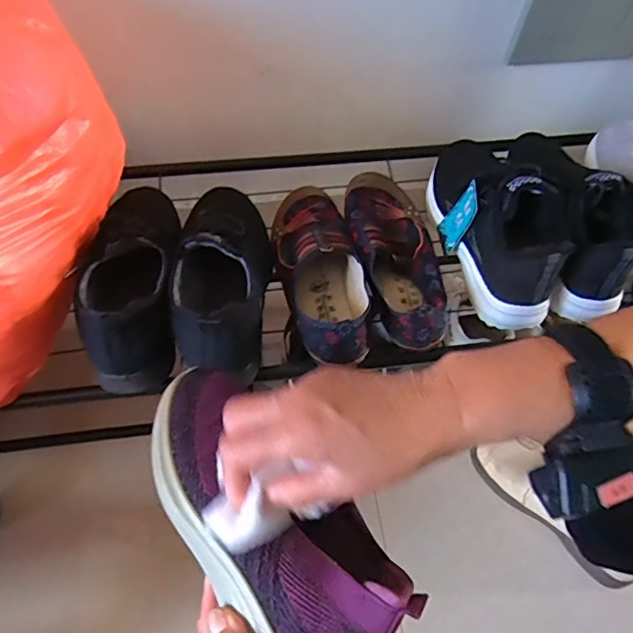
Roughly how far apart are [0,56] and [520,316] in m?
0.50

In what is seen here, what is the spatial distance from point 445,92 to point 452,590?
27.30 inches

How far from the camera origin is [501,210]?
0.53 meters

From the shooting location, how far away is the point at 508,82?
778 millimetres

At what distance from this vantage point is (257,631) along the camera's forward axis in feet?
0.98

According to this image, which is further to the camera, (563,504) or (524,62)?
(524,62)

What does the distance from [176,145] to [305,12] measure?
0.817 ft

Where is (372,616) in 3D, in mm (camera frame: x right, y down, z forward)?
(30, 159, 281)

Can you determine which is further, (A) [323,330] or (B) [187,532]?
(A) [323,330]

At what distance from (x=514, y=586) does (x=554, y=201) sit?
497 mm

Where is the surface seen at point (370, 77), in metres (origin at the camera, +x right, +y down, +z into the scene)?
(0.077, -0.339, 0.752)

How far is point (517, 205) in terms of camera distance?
527 millimetres

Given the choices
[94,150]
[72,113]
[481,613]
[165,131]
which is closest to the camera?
[72,113]

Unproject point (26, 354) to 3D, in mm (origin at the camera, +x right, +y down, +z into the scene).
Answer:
(-264, 34, 482)

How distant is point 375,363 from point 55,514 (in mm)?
488

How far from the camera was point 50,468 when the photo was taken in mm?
714

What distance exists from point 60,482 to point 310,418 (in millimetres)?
574

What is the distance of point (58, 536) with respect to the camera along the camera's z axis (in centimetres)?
69.8

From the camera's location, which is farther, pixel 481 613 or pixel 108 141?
pixel 481 613

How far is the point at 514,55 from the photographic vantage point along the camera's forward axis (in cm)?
72.8

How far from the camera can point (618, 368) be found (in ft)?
0.94

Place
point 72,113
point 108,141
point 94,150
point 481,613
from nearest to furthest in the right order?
point 72,113
point 94,150
point 108,141
point 481,613

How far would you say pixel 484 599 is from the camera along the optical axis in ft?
2.25
